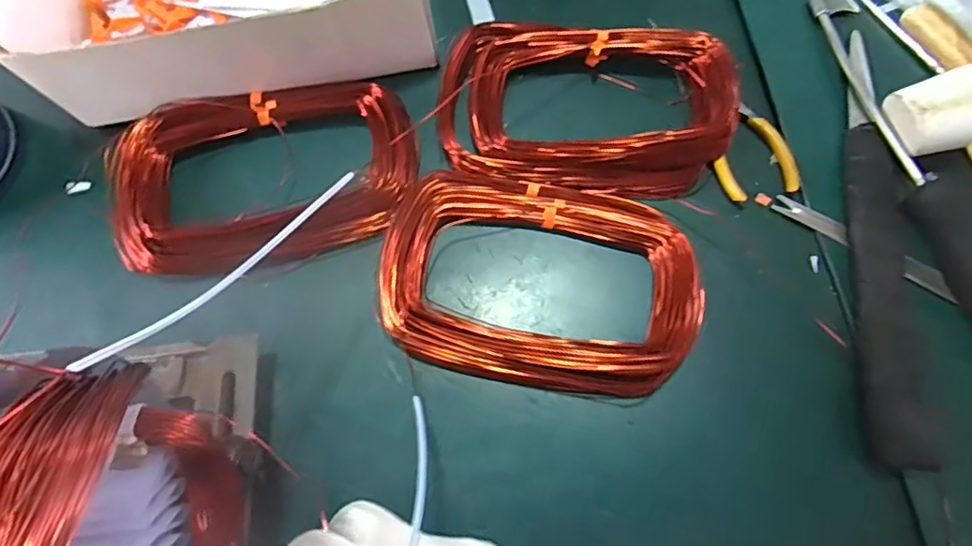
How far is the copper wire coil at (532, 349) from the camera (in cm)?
32.9
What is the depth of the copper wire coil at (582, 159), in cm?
36.2
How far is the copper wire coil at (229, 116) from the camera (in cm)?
35.5
